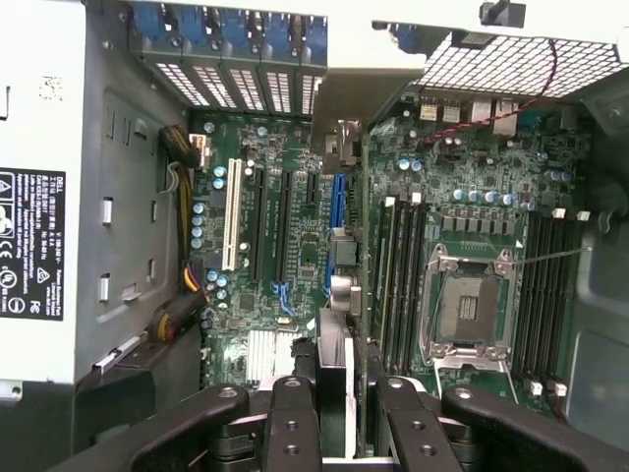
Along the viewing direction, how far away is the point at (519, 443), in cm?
8.7
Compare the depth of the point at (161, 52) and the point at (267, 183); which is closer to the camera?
point at (161, 52)
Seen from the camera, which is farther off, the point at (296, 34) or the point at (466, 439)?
point at (296, 34)
